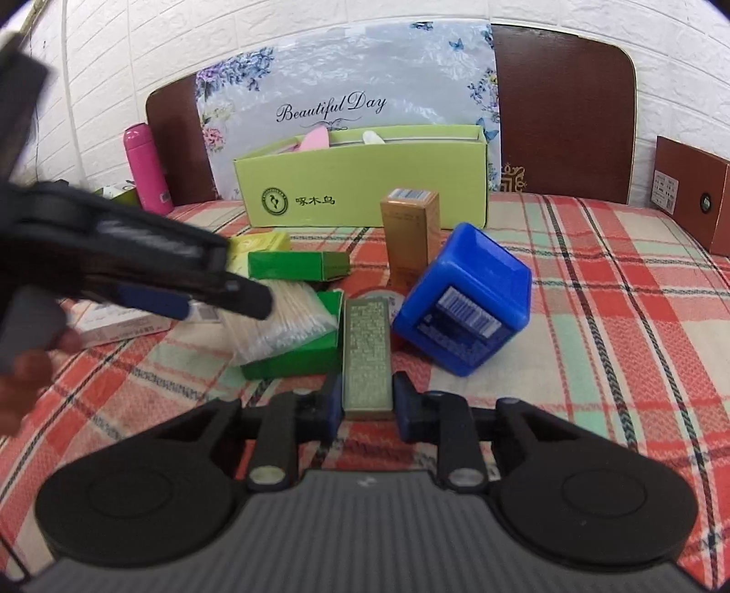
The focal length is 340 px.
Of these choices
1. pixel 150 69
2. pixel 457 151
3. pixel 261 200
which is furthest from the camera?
pixel 150 69

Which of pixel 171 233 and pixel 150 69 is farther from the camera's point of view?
pixel 150 69

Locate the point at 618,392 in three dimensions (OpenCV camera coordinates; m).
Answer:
(0.143, 0.054, 0.148)

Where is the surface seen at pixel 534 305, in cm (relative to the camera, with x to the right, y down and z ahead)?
(12.1, 0.7, 22.2)

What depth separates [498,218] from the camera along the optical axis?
1.127ft

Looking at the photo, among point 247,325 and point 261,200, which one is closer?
point 247,325

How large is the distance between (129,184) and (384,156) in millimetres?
625

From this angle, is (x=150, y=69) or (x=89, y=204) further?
(x=150, y=69)

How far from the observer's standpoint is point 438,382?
0.177m

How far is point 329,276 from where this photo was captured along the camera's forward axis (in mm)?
236

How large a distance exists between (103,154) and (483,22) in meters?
0.868

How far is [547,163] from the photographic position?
0.393 m

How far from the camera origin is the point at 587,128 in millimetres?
345

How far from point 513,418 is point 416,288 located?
94mm

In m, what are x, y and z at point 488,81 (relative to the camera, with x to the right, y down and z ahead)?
(0.159, -0.281, 0.358)

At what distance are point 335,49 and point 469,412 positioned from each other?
0.484 metres

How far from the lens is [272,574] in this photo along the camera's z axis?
0.110 ft

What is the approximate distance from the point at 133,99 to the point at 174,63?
0.499 feet

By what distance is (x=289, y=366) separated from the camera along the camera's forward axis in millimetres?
184

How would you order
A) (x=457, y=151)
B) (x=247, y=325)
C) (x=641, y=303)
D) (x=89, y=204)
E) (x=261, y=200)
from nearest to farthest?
1. (x=89, y=204)
2. (x=247, y=325)
3. (x=641, y=303)
4. (x=457, y=151)
5. (x=261, y=200)

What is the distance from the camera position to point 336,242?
1.080 ft

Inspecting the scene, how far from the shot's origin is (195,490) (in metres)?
0.048

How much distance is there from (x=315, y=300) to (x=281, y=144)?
12.78 inches
